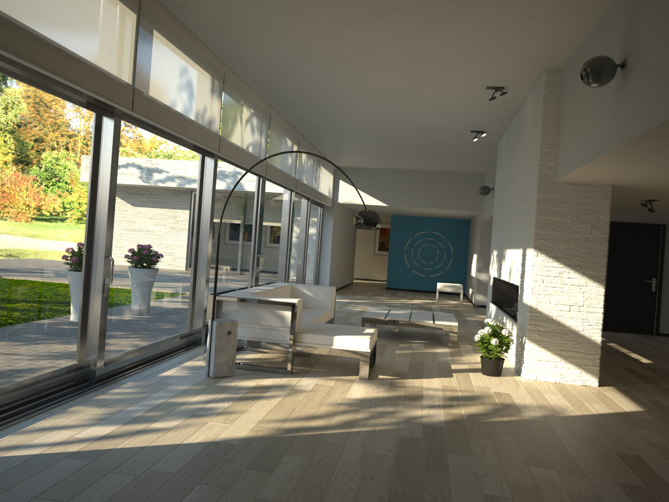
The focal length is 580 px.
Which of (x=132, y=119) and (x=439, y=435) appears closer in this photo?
(x=439, y=435)

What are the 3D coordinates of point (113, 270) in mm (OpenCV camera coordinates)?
(-1702, 211, 4459)

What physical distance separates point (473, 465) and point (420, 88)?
180 inches

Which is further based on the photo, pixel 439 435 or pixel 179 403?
pixel 179 403

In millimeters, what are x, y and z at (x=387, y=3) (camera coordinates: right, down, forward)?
(407, -1831, 4424)

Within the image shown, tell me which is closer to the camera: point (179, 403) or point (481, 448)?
point (481, 448)

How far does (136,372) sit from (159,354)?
25.1 inches

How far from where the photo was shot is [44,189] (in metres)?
3.88

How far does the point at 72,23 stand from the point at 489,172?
389 inches

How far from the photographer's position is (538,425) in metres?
4.13

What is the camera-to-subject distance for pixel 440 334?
8.42 m

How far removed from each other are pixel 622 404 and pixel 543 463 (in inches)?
78.2

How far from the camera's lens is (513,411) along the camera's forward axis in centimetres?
447

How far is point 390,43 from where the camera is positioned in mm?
5276

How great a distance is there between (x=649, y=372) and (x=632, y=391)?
129cm

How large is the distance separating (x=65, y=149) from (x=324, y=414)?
2.60 metres

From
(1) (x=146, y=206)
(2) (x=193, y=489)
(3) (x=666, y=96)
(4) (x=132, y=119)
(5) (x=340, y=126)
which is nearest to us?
(2) (x=193, y=489)

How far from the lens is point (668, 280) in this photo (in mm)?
10127

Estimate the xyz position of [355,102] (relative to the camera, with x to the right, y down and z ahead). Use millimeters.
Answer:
(267, -1830, 7510)

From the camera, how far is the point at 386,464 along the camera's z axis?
10.4 ft

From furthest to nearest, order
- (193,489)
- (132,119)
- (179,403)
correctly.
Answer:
(132,119) > (179,403) > (193,489)

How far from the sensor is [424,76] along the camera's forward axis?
20.4 feet

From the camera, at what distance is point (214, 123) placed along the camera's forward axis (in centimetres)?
613
